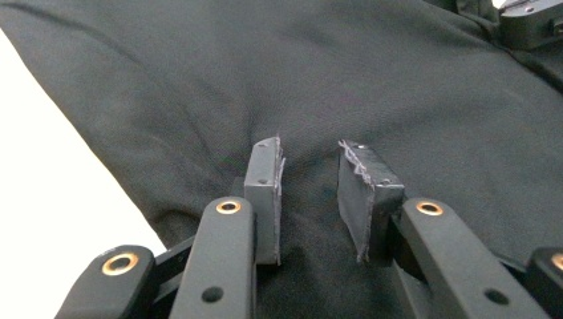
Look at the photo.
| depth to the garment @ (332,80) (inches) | 5.5 |
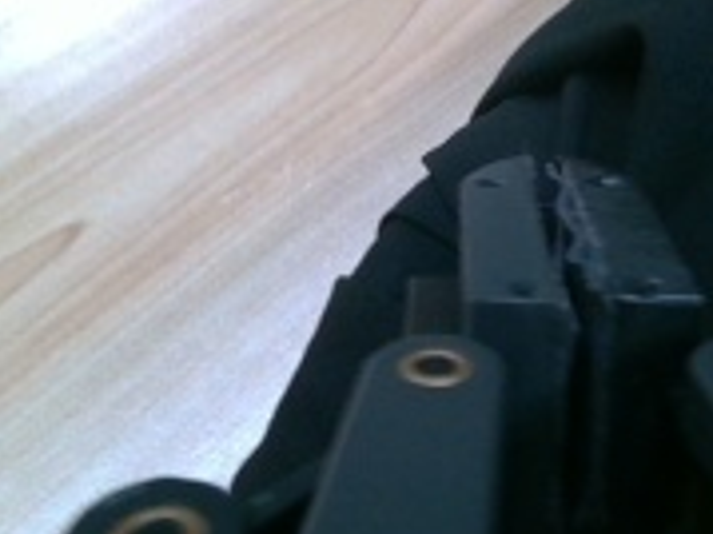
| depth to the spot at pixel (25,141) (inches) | 7.2 |
